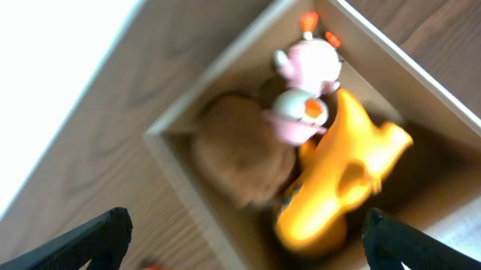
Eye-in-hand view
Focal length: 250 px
Find the depth of the yellow-orange toy at column 348, row 163.
A) 51.5 cm B) 84.7 cm C) 31.3 cm D) 19.0 cm
Answer: D)
Which way should the end effector shift to line up with the container at column 431, row 187, left or right?
A) left B) right
Answer: B)
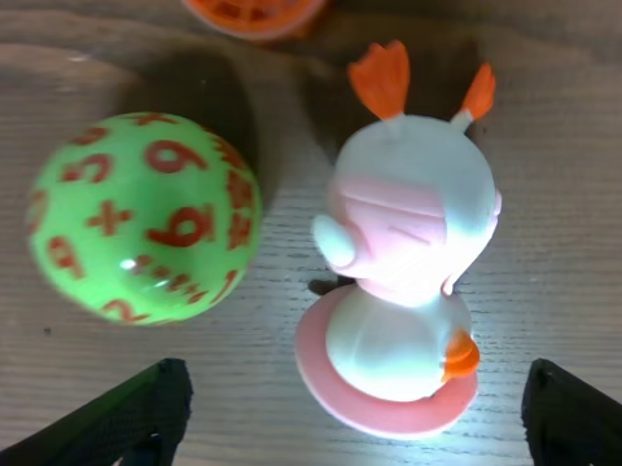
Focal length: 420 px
Find the depth of the green ball-like toy at column 143, row 218.
A) 19.6 cm B) 10.4 cm C) 5.5 cm D) 37.0 cm
Answer: B)
Which way should the end effector shift to line up with the green ball-like toy at column 143, row 218, left or right?
A) right B) left
Answer: B)
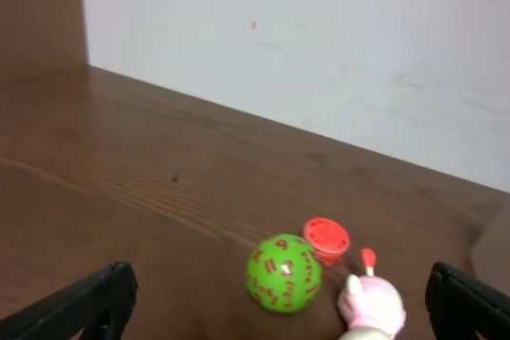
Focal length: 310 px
Find the depth of the green ball-like toy at column 283, row 270.
A) 16.6 cm B) 34.2 cm C) 23.8 cm D) 49.1 cm
Answer: C)
Which way should the end effector shift to line up with the small orange round toy at column 325, row 234, left or right?
A) left B) right
Answer: B)
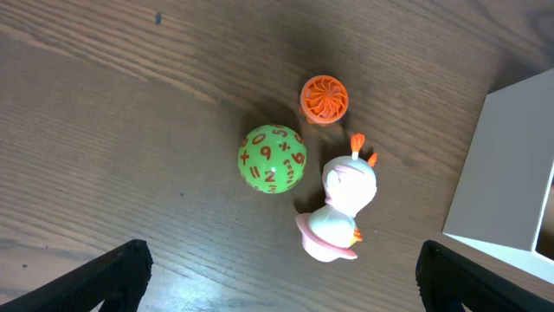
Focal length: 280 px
Find the depth of the small orange round toy at column 324, row 95.
A) 14.8 cm B) 29.6 cm C) 59.4 cm D) 118.9 cm
Answer: B)
Which way should the end effector shift to line up with the small orange round toy at column 324, row 95, left or right?
A) left B) right
Answer: B)
